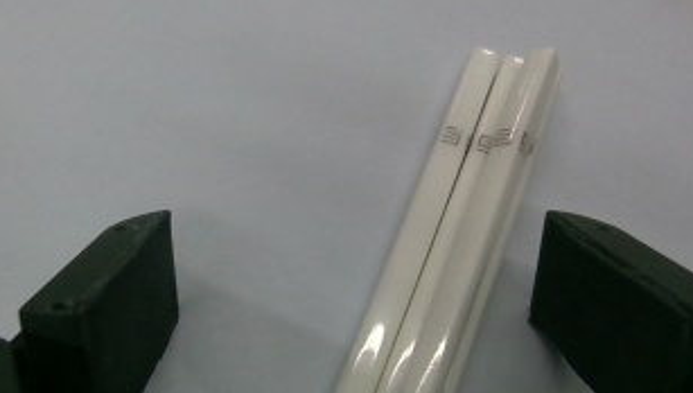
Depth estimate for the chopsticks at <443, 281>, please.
98 millimetres, roughly.
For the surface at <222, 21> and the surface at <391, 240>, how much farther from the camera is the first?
Just about 32 millimetres.
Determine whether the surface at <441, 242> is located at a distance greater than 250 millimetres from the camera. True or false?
false
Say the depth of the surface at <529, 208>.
Looks like 118 millimetres.
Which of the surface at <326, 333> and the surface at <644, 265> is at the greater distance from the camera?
My answer is the surface at <326, 333>.
